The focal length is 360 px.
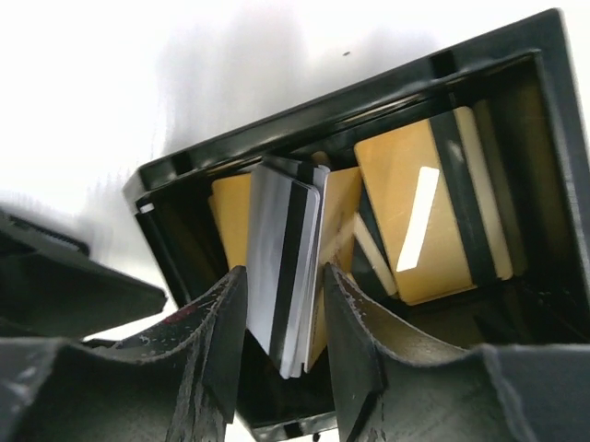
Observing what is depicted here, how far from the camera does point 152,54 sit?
0.19m

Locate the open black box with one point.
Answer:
[545,111]

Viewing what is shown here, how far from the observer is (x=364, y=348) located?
0.07m

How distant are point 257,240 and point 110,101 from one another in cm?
11.9

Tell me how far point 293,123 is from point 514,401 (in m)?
0.12

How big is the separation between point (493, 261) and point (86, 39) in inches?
9.82

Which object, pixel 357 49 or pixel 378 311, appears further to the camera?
pixel 357 49

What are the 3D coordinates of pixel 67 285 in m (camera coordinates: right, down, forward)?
(-0.096, 0.026, 0.151)

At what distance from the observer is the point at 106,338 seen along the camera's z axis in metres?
0.23

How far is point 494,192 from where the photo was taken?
0.596 ft

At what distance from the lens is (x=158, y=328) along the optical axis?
84mm

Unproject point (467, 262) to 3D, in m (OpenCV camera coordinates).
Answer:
(0.091, 0.020, 0.188)

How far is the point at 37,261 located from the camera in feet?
0.45

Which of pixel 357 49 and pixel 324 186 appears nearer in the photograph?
pixel 324 186

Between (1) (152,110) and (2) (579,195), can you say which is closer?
(2) (579,195)

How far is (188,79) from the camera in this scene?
19.4 cm

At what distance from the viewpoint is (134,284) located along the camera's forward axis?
0.17 metres

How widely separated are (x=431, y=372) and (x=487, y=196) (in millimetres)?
164
